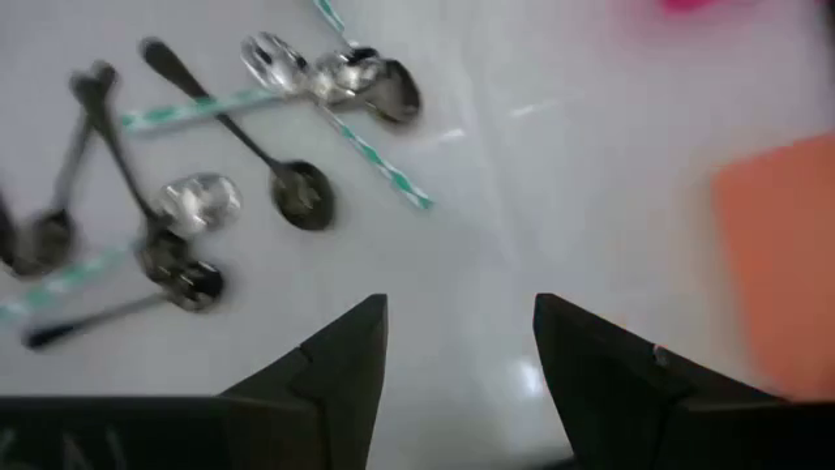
Q: How far is the dark spoon beyond where the jaws currently end, along the gripper axis?
A: I'd say 195 mm.
Q: Is the silver bowl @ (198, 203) positioned less than 600 mm from the arm's fingertips?
A: yes
Q: does the gripper's pointing line pass within 40 mm of the dark spoon
A: no
